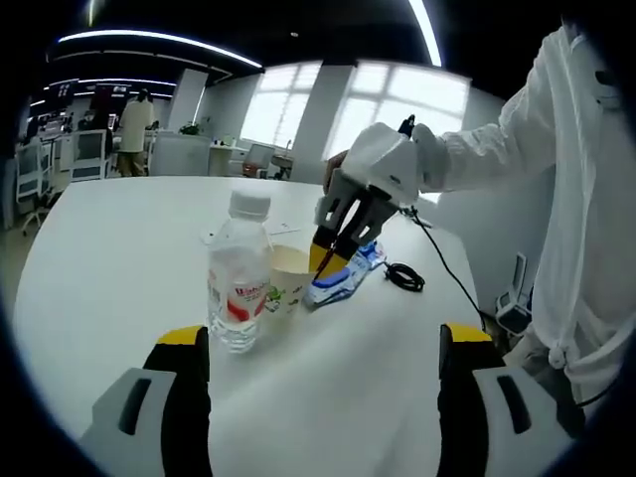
Prompt: Does the spot at pixel <326, 80> or the spot at pixel <222, 313> sit farther from the camera?
Response: the spot at pixel <326, 80>

Prompt: How far away does the spot at pixel <399, 108> sit from the point where this was shot? [cm] Round it. Say it as you would aloud.
Response: two hundred twenty-three centimetres

Prompt: What's the spatial distance between the spot at pixel <300, 133> and the spot at pixel <360, 218>? [cm] Round it. Say it as you would aloud.
Response: three hundred thirty-five centimetres

Prompt: How much distance lies between the spot at pixel <326, 80> and the spot at pixel <222, 313>, point to point? [cm] Round it. Say it as you would aloud.
Response: three hundred sixty-two centimetres

Prompt: 500 centimetres — is the spot at pixel <300, 133> closer than that to the camera? Return a boolean.
Response: true

